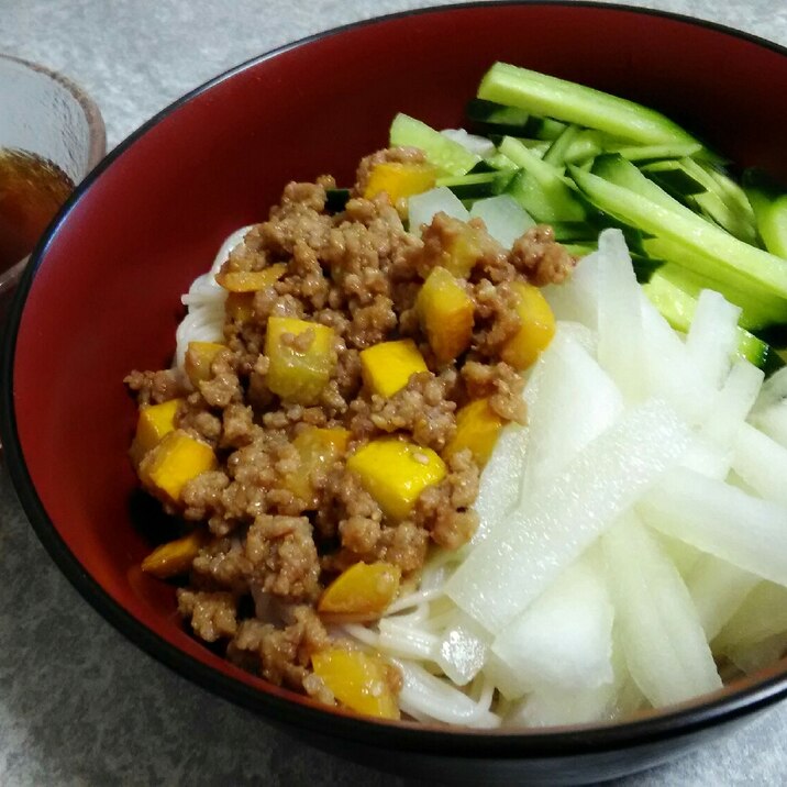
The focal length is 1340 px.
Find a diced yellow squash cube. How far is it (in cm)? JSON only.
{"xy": [396, 473], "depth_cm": 24.2}
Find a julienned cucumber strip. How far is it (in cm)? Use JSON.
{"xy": [579, 104], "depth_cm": 30.0}
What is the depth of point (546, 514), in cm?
23.5
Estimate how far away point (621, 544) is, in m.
0.24
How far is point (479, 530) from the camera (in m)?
0.24
